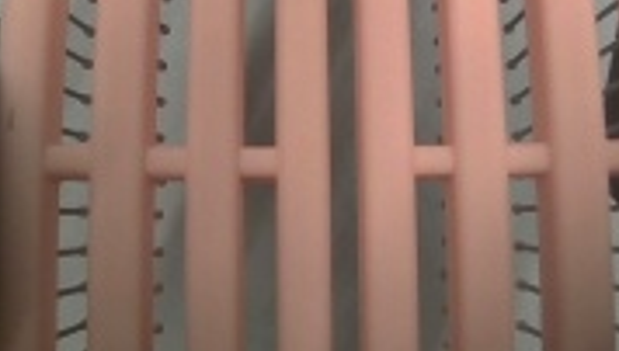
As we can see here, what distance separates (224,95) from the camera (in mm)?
77

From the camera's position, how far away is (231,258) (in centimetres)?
7.5

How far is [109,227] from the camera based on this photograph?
76mm

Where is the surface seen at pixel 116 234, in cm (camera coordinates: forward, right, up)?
(7.6, -1.9, -0.6)

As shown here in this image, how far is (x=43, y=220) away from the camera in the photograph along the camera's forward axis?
8.0cm

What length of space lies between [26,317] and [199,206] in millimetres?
22

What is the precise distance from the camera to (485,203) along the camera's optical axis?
0.075m

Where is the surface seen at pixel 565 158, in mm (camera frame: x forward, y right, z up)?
(76, 25, 2)

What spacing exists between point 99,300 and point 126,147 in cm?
1.5

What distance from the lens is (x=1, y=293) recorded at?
0.079m

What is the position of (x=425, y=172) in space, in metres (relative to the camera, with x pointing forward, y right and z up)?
(0.075, 0.011, 0.000)

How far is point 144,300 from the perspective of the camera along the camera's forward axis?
0.077 m

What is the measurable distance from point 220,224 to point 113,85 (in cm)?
1.8

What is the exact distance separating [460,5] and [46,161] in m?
0.047

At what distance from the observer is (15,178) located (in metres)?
0.080

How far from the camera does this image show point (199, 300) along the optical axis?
2.96 inches
